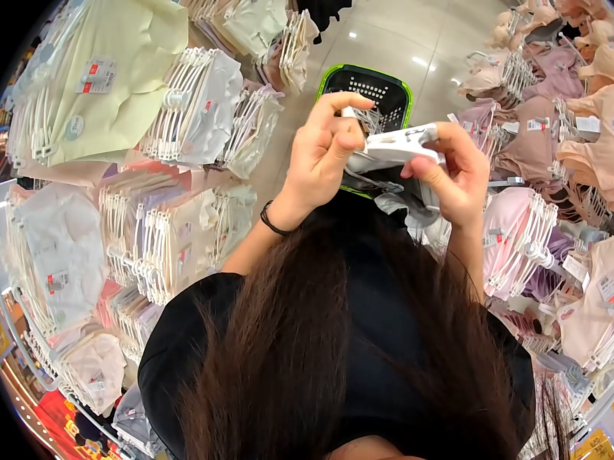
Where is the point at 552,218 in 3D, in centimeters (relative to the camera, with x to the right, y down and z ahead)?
(63.4, -4.1, 35.9)

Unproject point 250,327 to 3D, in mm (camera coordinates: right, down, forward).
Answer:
(-38, 63, 141)

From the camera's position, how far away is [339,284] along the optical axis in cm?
18.0

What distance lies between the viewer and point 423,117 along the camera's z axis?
1067 millimetres

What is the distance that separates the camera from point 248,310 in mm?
151

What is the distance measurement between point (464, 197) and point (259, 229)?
0.713 ft

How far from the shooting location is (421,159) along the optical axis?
156mm

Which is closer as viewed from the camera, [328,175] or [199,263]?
[328,175]

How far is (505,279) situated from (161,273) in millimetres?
872

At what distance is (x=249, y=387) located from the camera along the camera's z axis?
0.354 ft

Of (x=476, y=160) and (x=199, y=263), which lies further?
(x=199, y=263)

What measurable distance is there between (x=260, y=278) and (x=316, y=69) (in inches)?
58.38

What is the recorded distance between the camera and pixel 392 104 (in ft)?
2.936

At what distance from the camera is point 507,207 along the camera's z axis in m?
0.450

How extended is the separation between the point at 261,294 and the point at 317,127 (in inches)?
5.29

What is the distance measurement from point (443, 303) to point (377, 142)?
0.148 metres

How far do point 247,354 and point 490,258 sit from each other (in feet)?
2.028

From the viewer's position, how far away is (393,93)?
83.3cm

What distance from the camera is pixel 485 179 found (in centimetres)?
15.6

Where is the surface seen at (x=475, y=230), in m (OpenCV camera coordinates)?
(0.172, -0.001, 0.197)
